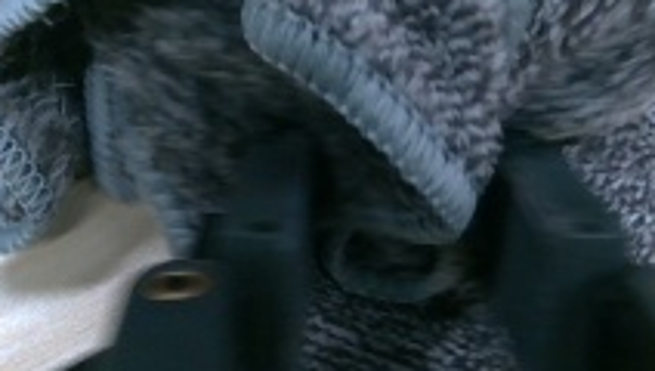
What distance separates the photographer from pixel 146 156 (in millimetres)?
96

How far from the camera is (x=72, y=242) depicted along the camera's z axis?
127mm

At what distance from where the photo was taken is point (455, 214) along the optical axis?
79mm

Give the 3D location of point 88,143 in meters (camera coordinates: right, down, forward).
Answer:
(-0.037, -0.006, 0.104)

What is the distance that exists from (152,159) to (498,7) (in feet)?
0.17

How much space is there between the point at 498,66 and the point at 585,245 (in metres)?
0.02

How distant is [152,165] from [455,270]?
0.04m

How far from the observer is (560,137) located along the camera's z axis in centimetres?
9.2

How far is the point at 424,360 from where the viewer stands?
95 millimetres

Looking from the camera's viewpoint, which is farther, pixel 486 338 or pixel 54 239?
pixel 54 239

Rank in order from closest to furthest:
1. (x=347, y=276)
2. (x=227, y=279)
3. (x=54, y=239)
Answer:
(x=227, y=279) < (x=347, y=276) < (x=54, y=239)

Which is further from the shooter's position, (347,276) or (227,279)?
(347,276)

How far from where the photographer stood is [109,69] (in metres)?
0.09

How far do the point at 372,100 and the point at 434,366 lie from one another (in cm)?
4.3

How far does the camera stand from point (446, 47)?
7.6 centimetres

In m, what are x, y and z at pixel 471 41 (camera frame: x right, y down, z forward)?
(0.016, -0.016, 0.075)

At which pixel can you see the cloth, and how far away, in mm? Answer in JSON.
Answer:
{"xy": [363, 10], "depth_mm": 71}

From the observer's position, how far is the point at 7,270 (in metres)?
0.12
